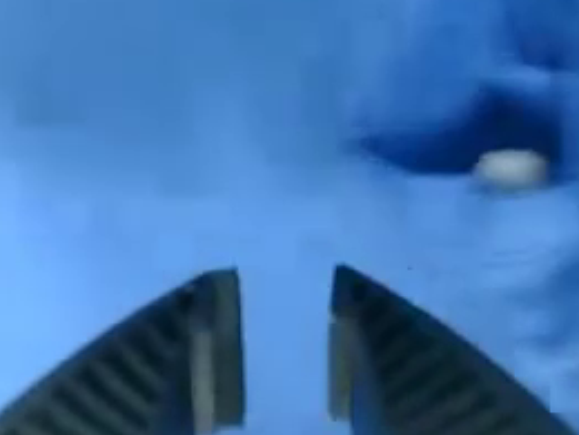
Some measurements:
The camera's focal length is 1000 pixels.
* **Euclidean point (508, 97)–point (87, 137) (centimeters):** 6.0
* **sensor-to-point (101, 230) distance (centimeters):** 15.2
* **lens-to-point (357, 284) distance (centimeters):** 13.1
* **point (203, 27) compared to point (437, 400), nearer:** point (437, 400)
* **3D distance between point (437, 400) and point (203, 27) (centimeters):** 6.0
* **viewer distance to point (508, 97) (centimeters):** 14.1
